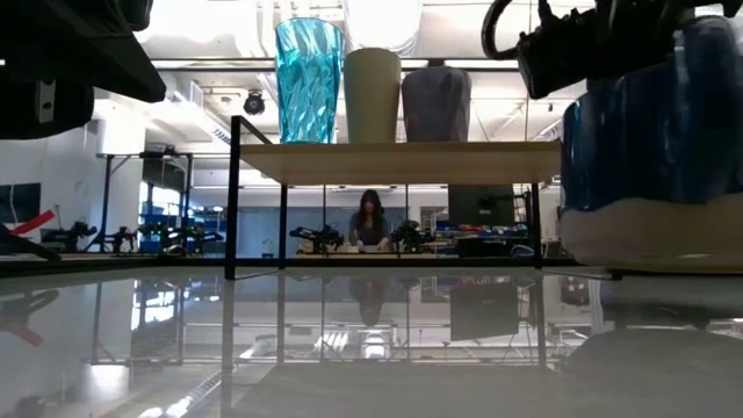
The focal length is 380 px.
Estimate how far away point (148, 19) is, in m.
0.283
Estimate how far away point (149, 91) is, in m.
0.210
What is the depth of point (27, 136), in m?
0.254
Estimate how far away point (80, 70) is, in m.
0.205
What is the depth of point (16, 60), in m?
0.204
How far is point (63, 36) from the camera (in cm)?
19.5
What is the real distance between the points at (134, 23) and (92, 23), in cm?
9.4
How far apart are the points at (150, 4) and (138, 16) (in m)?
0.013
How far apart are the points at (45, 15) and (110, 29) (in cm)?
2.7
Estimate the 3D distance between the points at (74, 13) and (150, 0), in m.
0.098
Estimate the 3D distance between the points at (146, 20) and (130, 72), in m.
0.110
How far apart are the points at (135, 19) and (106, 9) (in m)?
0.078
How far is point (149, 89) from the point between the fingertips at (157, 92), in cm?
0.6
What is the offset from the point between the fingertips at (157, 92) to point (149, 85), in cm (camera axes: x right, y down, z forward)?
0.0, -0.2, -0.7
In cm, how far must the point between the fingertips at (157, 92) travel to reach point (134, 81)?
1.2
